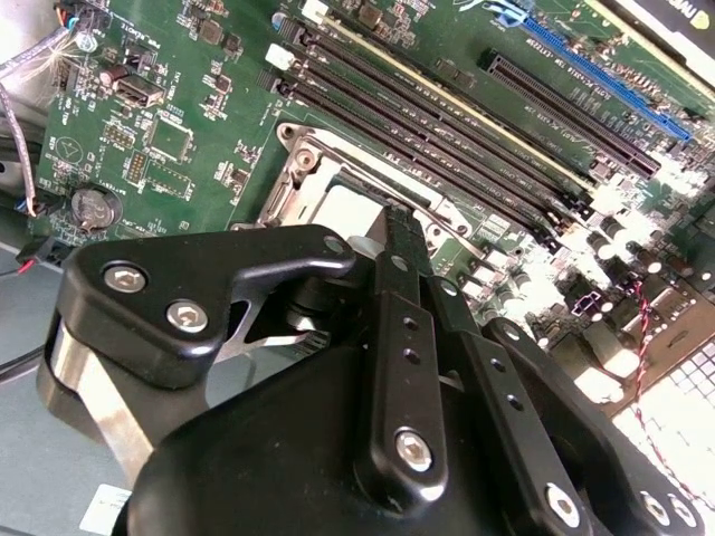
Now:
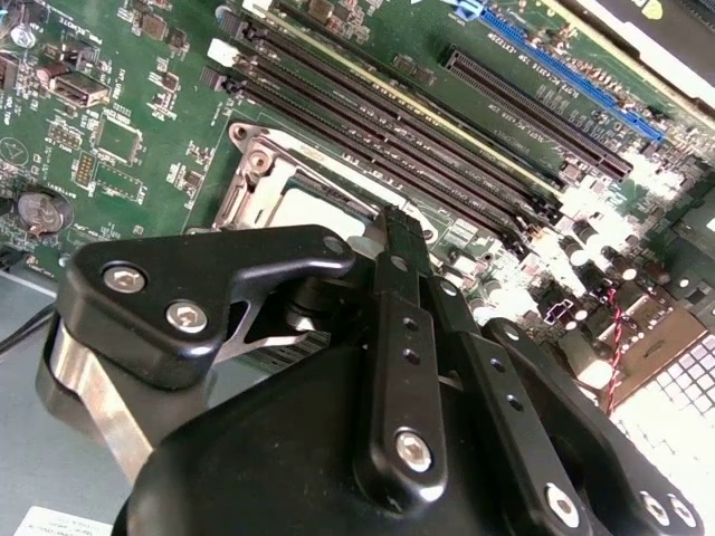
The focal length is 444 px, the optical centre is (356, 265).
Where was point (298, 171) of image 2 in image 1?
[342, 169]
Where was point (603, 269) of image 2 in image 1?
[628, 263]
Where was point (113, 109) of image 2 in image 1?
[166, 110]
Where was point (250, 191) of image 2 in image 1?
[296, 188]
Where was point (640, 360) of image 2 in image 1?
[664, 349]
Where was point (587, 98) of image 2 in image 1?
[618, 100]
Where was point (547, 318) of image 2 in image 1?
[575, 310]
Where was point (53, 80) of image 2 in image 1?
[115, 83]
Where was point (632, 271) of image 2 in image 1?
[658, 265]
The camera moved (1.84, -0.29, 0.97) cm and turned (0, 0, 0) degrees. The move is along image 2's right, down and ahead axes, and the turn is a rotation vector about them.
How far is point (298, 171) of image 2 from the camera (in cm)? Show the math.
Match in image 1: (342, 169)
Lens distortion: small
Without the rotation = (342, 169) rotated by (0, 0, 0) degrees = (342, 169)
Disparity in x = 342 − 298 = 44 px
Pixels from centre = 342 − 356 = -14 px
Depth = (focal length × move right − pixels from centre × move ahead) ÷ disparity = (444 × 1.84 − (-14) × 0.97) ÷ 44 = (816.96 − (-13.58)) ÷ 44 = 830.54 ÷ 44 = 18.9 cm
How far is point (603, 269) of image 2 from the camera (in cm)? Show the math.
Match in image 1: (628, 263)
Lens distortion: small
Without the rotation = (628, 263) rotated by (0, 0, 0) degrees = (628, 263)
Disparity in x = 628 − 603 = 25 px
Pixels from centre = 628 − 356 = 272 px
Depth = (focal length × move right − pixels from centre × move ahead) ÷ disparity = (444 × 1.84 − 272 × 0.97) ÷ 25 = (816.96 − 263.84) ÷ 25 = 553.12 ÷ 25 = 22.1 cm
